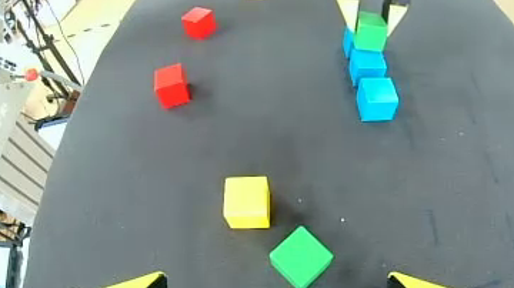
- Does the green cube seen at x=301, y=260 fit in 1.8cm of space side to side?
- No
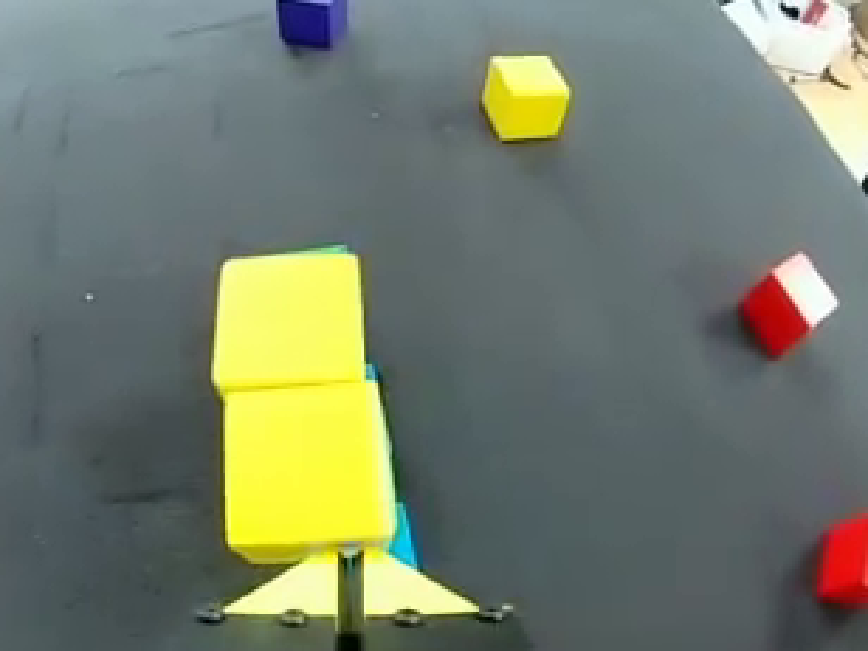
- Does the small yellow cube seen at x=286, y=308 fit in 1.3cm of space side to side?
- No
